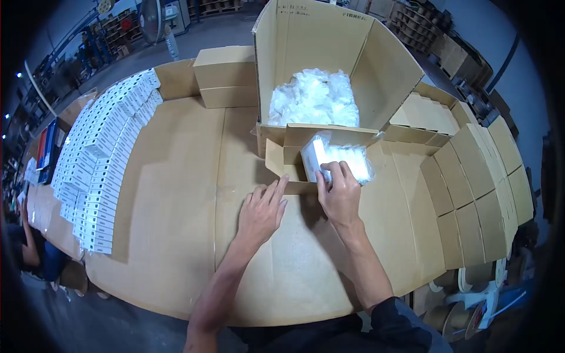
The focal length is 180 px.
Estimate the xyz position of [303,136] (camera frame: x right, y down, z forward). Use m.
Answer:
(0.065, -0.104, 0.458)

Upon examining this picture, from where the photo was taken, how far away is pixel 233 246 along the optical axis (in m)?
0.347

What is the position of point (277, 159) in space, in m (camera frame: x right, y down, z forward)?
(-0.001, -0.039, 0.401)

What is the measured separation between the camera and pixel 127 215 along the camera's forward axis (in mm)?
422

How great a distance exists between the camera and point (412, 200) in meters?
0.495

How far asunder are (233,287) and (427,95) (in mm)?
1043

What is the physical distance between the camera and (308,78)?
0.520 m

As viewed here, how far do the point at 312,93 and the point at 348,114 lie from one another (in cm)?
13.1

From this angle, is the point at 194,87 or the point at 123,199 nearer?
the point at 123,199

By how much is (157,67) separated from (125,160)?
1.264 feet

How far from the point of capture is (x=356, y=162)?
17.19 inches

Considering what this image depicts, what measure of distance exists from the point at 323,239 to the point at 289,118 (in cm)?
36.8

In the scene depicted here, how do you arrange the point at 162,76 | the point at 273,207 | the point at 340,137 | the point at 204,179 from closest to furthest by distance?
the point at 273,207 → the point at 340,137 → the point at 204,179 → the point at 162,76

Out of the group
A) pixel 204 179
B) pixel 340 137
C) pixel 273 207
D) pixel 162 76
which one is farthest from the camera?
pixel 162 76

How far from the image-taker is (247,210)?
374 mm

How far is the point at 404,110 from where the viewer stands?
19.96 inches

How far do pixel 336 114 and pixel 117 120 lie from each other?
29.68 inches

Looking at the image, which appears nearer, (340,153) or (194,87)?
(340,153)

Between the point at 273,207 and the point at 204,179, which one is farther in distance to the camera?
the point at 204,179

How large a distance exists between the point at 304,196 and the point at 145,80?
687 millimetres

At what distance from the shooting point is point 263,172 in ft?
1.668

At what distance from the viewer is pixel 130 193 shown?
0.450m

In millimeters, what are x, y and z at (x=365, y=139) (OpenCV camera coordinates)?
(215, -91, 405)
